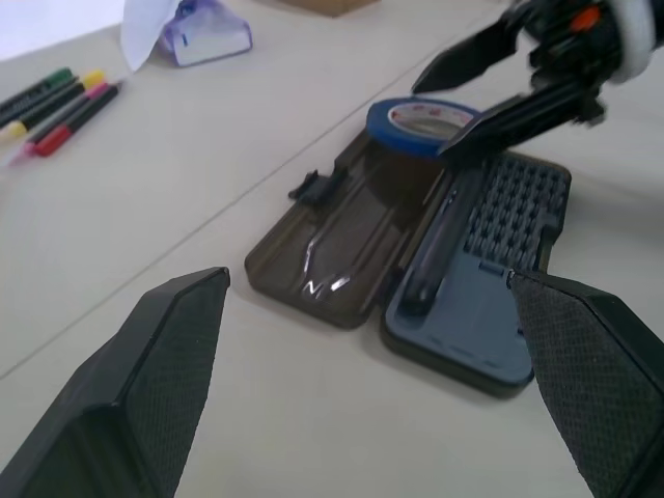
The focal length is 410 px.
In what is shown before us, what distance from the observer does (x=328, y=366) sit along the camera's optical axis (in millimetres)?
207

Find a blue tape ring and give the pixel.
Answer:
(420, 113)

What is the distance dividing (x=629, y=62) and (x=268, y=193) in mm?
232

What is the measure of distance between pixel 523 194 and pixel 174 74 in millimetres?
378

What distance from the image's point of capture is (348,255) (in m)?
0.25

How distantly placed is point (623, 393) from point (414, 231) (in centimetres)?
20.2

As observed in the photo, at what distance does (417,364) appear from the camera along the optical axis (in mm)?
209

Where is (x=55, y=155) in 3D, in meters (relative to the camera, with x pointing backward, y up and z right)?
(-0.335, 0.080, -0.229)

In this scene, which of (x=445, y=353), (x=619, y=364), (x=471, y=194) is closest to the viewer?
(x=619, y=364)

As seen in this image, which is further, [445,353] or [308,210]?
[308,210]

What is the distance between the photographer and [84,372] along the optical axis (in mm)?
60

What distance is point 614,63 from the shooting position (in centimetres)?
22.2

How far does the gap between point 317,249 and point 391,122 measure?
132 millimetres

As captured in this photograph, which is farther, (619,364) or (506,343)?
(506,343)

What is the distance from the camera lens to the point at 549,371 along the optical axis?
84 millimetres

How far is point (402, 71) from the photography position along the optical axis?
0.46m

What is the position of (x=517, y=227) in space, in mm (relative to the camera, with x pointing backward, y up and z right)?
(-257, 15, 117)

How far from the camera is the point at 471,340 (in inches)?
7.95
